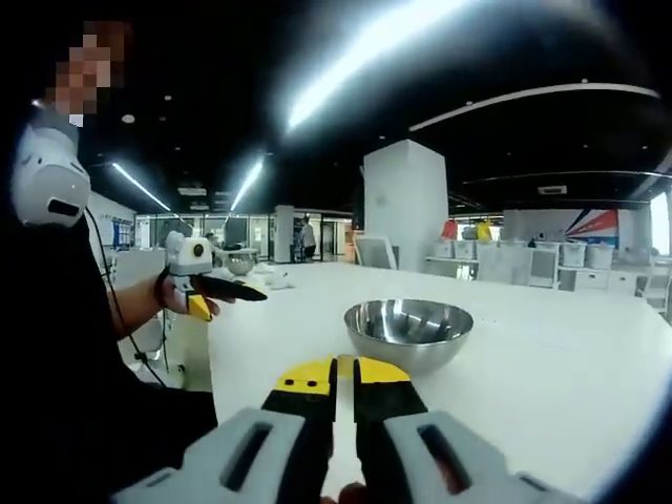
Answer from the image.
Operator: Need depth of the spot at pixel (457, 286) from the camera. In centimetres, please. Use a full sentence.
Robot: In camera coordinates, the spot at pixel (457, 286) has a depth of 95.4 centimetres.
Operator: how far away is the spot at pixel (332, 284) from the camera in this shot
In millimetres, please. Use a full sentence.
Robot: Looking through the camera, the spot at pixel (332, 284) is about 1078 millimetres away.
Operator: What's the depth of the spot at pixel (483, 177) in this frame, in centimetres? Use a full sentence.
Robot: The distance between the lens and the spot at pixel (483, 177) is 463.7 centimetres.
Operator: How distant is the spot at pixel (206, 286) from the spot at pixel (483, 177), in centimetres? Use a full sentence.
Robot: The distance from the spot at pixel (483, 177) to the spot at pixel (206, 286) is 601.2 centimetres.
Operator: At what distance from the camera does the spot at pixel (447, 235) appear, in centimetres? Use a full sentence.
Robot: From where the picture was taken, the spot at pixel (447, 235) is about 274.1 centimetres away.
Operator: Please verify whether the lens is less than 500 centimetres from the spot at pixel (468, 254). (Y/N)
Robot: Y
